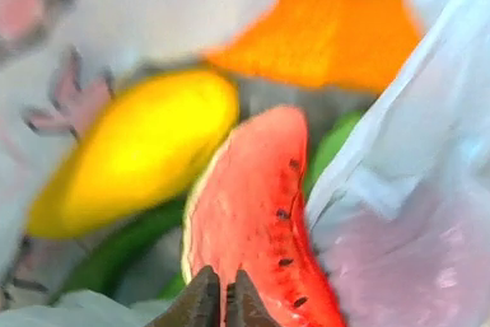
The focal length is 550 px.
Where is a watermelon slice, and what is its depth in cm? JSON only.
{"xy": [256, 213], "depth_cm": 22.0}
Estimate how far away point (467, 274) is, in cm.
21.6
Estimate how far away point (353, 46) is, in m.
0.253
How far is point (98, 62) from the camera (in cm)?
22.6
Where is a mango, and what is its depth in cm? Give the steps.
Location: (134, 149)
Edges: (75, 237), (209, 67)
Apparent size = √((209 − 75)² + (237 − 67)²) = 216 px
True size ≈ 10.5 cm
Distance = focal length × true size / apparent size = 550 × 10.5 / 216 = 26.7 cm
